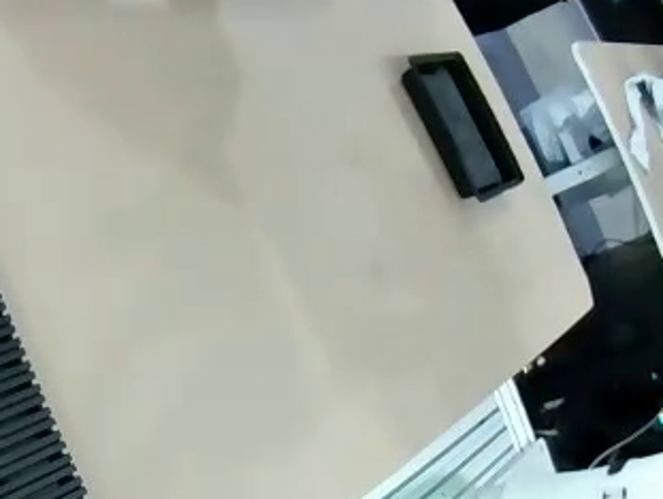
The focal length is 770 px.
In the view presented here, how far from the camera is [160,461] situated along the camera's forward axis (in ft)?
1.683

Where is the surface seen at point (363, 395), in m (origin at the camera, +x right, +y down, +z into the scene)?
(0.030, 0.129, 0.683)

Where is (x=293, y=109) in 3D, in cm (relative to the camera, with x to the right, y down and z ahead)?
(-3.5, -13.7, 75.4)

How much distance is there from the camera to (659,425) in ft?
8.955

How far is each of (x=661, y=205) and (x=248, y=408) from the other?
5.566 ft

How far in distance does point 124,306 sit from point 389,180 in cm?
37.3

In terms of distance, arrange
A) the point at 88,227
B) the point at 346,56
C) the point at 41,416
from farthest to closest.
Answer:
the point at 346,56 → the point at 88,227 → the point at 41,416

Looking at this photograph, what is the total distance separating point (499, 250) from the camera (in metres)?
0.946

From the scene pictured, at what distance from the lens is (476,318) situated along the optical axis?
0.858m

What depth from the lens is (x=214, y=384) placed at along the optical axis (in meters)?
0.570

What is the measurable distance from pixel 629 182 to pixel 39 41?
1808 millimetres

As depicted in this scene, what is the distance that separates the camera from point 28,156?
1.720 feet

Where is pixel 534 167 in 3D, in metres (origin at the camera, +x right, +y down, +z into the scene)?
(0.296, -0.121, 1.102)

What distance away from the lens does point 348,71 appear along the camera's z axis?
847mm

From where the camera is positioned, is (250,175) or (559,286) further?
(559,286)

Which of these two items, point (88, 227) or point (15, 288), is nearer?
point (15, 288)

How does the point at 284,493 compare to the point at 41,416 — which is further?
the point at 284,493

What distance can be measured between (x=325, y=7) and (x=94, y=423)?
56.8 centimetres

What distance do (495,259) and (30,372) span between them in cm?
62.6

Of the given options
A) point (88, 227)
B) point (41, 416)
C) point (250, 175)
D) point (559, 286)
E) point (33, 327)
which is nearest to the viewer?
point (41, 416)

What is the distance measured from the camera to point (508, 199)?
101.1 centimetres

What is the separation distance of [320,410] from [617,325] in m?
1.618

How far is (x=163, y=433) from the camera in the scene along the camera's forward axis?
0.523 metres
